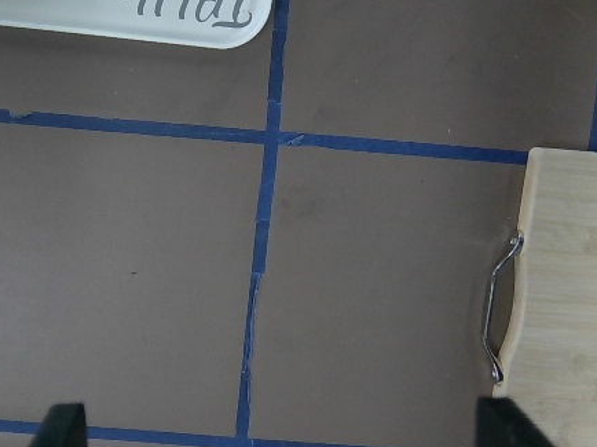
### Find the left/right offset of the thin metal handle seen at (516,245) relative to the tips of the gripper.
Right: 197 mm

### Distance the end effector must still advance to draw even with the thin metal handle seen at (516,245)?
308 mm

